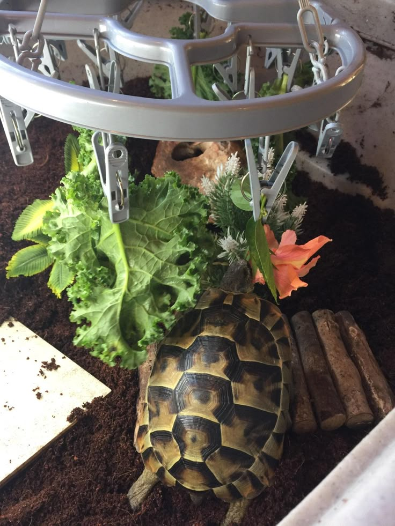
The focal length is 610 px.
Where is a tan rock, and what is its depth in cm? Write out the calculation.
Pixel: (194, 158)
Opposite edges: (152, 164), (243, 153)
Size in pixels = √((243 − 152)² + (164 − 153)²) = 92 px
True size ≈ 10.0 cm
Distance from the camera = focal length × true size / size in pixels = 610 × 10.0 / 92 = 66.3 cm
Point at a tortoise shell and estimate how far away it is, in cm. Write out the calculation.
Pixel: (219, 398)
Opposite edges: (198, 491), (240, 295)
Size in pixels = √((240 − 198)² + (491 − 295)²) = 200 px
True size ≈ 15.7 cm
Distance from the camera = focal length × true size / size in pixels = 610 × 15.7 / 200 = 47.9 cm
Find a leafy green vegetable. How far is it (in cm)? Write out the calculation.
Pixel: (117, 255)
Opposite edges: (67, 146), (170, 326)
Size in pixels = √((170 − 67)² + (326 − 146)²) = 207 px
True size ≈ 16.5 cm
Distance from the camera = focal length × true size / size in pixels = 610 × 16.5 / 207 = 48.6 cm
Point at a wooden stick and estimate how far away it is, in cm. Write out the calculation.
Pixel: (317, 374)
Opposite edges: (298, 313), (335, 429)
Size in pixels = √((335 − 298)² + (429 − 313)²) = 122 px
True size ≈ 10.4 cm
Distance from the camera = focal length × true size / size in pixels = 610 × 10.4 / 122 = 52.0 cm
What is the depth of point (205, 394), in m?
0.470
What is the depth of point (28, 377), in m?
0.563
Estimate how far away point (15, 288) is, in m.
0.622
